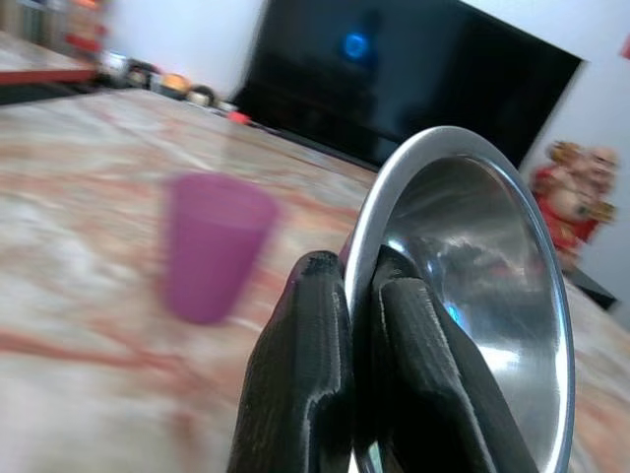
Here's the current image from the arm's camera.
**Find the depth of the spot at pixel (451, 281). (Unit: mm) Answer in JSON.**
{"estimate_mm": 161}

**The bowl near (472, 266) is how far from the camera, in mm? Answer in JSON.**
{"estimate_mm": 160}

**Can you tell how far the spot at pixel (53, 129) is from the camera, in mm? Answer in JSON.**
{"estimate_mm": 487}

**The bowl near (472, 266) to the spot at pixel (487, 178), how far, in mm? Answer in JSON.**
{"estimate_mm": 37}

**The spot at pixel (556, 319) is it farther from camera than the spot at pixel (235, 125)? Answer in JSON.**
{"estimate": false}

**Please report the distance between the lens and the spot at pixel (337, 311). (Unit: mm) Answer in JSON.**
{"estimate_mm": 67}

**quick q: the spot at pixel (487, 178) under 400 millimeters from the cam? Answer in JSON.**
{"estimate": true}

